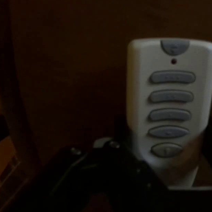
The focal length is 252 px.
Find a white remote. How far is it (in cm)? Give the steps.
Position in the image: (172, 85)
Opposite edges: (126, 109), (209, 116)
Apparent size = √((209 - 126)² + (116 - 109)²) = 83 px
Actual size ≈ 4.8 cm
Depth = focal length · actual size / apparent size = 252 · 4.8 / 83 = 14.6 cm
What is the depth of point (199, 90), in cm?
14.0
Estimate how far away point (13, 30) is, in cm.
16.2
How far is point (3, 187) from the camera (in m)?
0.578
